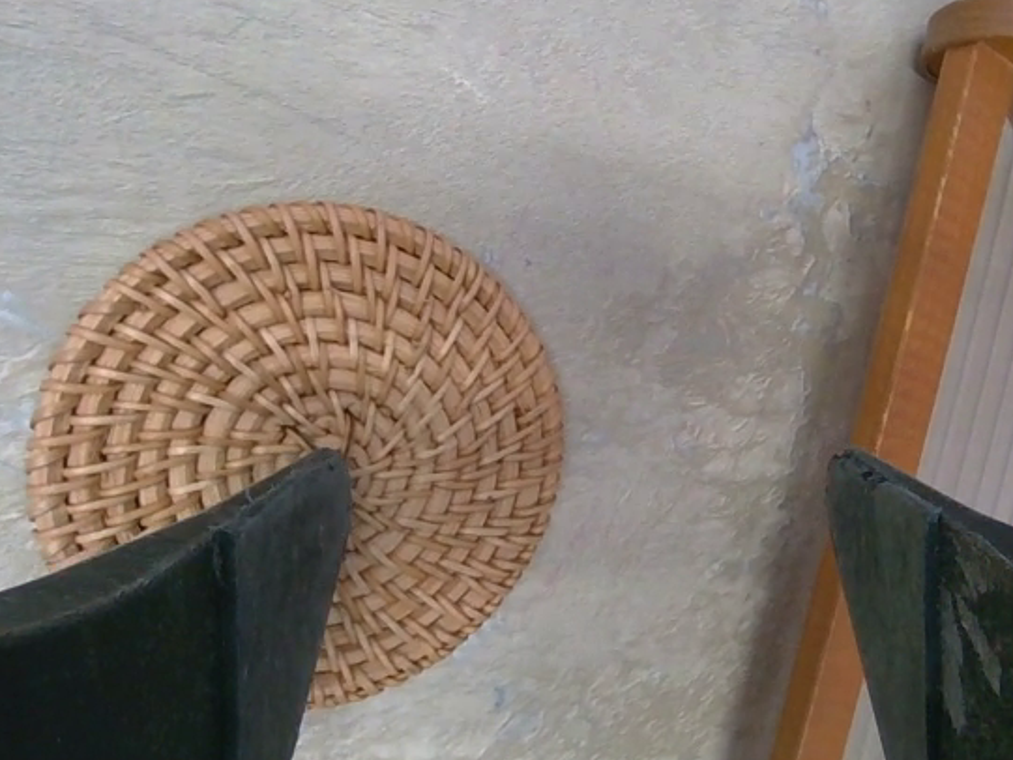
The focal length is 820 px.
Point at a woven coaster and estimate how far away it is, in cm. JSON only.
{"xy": [302, 330], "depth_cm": 15.3}
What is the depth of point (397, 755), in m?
0.178
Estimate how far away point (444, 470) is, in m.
0.170
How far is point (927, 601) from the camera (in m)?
0.105
